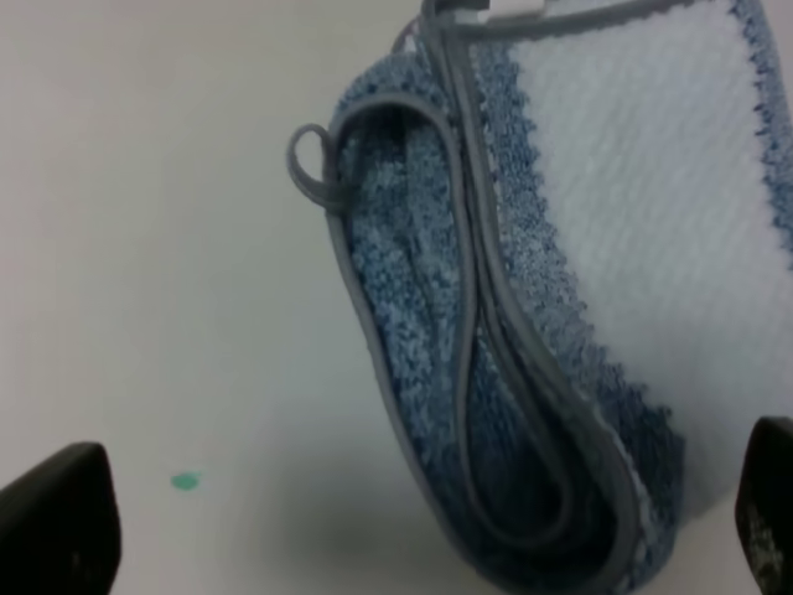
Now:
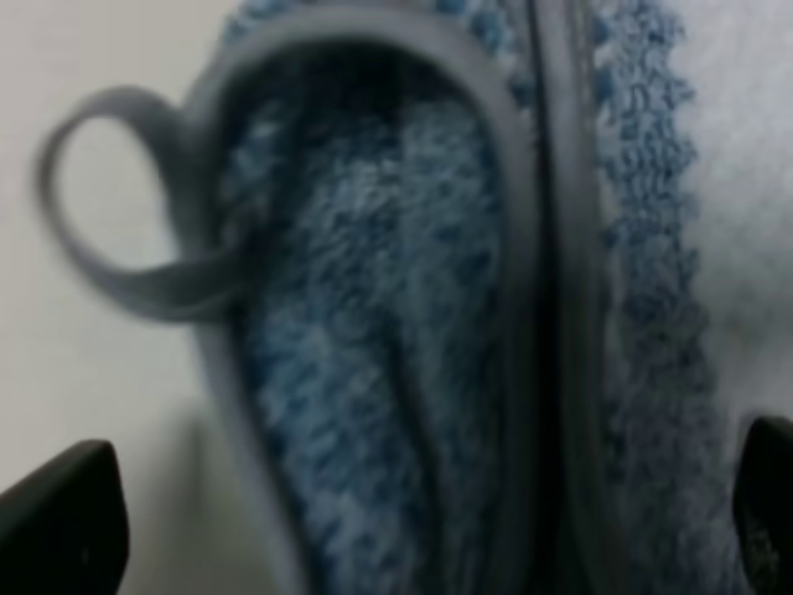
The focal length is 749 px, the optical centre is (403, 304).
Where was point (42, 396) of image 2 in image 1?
[219, 310]
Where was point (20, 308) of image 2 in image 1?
[208, 262]
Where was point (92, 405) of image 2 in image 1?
[245, 316]
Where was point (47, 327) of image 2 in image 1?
[222, 273]
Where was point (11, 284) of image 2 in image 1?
[204, 249]
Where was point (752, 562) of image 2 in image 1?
on the gripper
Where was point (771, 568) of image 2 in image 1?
on the gripper
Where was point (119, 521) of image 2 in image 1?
on the gripper
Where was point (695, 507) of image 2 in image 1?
on the gripper
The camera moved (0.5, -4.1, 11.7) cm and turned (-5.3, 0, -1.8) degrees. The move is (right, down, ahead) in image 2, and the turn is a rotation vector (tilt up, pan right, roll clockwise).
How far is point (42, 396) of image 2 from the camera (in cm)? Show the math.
Match in image 1: (219, 310)
Lens distortion: small
Corrected for the turn = (219, 310) rotated by (5.3, 0, 1.8) degrees = (219, 235)
Disparity in x = 219 - 42 = 177 px
Pixels from centre = 219 - 403 = -184 px
Depth = (focal length · move right - pixels from centre · move ahead) / disparity = (749 · 0.5 - (-184) · 11.7) / 177 = (374.5 - (-2152.8)) / 177 = 2527.3 / 177 = 14.3 cm
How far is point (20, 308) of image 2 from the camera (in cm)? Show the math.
Match in image 1: (208, 262)
Lens distortion: small
Corrected for the turn = (208, 262) rotated by (5.3, 0, 1.8) degrees = (209, 186)
Disparity in x = 209 - 20 = 189 px
Pixels from centre = 209 - 403 = -194 px
Depth = (focal length · move right - pixels from centre · move ahead) / disparity = (749 · 0.5 - (-194) · 11.7) / 189 = (374.5 - (-2269.8)) / 189 = 2644.3 / 189 = 14.0 cm
